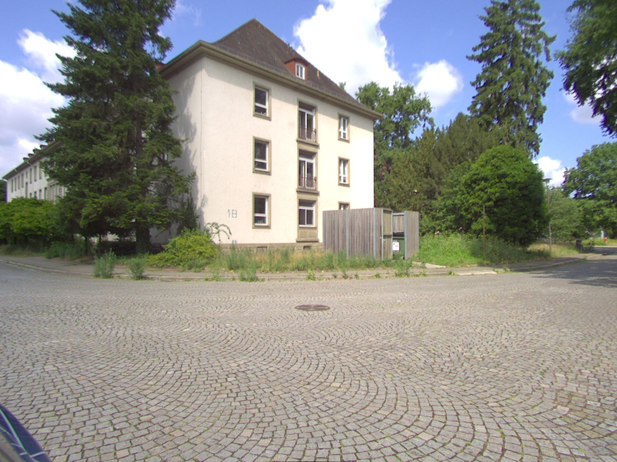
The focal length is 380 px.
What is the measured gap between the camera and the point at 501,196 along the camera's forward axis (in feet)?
74.8

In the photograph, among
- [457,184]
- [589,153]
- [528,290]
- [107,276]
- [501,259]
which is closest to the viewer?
[528,290]

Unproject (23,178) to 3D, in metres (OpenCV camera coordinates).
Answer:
(-42.90, -7.64, 58.29)

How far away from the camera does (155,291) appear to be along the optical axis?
1064 centimetres

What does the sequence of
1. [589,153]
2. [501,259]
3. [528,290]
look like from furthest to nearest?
[589,153] → [501,259] → [528,290]

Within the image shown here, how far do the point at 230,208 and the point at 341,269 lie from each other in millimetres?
9677

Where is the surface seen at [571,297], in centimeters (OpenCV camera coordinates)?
(621, 151, 904)

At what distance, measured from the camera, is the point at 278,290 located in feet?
37.1

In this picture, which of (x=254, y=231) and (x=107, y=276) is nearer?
(x=107, y=276)

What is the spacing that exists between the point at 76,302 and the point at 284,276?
24.7 feet

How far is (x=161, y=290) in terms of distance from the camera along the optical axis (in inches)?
429

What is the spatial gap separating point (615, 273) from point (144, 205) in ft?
66.1

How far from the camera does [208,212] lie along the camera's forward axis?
22.1 m

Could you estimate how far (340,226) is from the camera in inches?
753

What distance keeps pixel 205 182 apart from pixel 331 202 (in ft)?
35.9

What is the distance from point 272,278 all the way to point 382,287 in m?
4.70

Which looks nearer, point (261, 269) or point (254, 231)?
point (261, 269)

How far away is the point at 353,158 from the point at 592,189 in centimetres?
5710

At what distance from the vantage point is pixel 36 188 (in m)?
52.0

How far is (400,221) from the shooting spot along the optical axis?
21320 mm

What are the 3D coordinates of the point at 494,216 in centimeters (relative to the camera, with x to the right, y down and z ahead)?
(1144, -87, 2359)

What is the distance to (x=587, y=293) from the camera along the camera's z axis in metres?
9.76

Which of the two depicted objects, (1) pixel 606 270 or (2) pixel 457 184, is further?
(2) pixel 457 184
